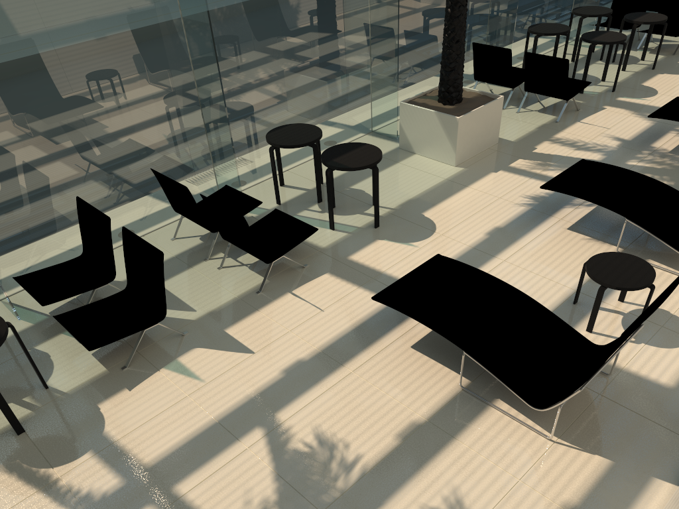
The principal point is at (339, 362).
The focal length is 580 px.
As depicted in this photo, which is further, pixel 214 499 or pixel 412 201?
pixel 412 201

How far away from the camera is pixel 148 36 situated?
5.88 m

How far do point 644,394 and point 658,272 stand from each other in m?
1.82

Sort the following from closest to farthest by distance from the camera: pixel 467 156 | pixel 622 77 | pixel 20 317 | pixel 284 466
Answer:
pixel 284 466 → pixel 20 317 → pixel 467 156 → pixel 622 77

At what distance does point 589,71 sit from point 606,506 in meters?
9.27

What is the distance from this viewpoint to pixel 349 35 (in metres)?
7.68

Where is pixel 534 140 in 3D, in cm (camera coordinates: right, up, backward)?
(278, 315, -824)

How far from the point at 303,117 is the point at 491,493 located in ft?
19.2

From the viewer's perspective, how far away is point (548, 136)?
833 cm

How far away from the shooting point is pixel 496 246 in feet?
20.5

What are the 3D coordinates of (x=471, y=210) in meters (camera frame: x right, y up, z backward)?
(1.57, 1.80, -6.87)

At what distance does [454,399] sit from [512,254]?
227cm

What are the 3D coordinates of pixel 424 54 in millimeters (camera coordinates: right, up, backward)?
(1294, 4705, -8845)

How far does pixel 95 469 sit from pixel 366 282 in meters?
3.09

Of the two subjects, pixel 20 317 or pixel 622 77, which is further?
pixel 622 77

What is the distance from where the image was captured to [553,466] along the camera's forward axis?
13.5ft

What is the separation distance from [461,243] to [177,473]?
391 centimetres

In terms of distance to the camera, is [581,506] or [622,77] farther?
[622,77]

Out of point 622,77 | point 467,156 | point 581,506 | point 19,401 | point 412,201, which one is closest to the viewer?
point 581,506

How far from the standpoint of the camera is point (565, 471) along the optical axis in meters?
4.07

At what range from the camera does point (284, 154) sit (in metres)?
7.82

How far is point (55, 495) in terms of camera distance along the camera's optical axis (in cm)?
417

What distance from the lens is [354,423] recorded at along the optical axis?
178 inches
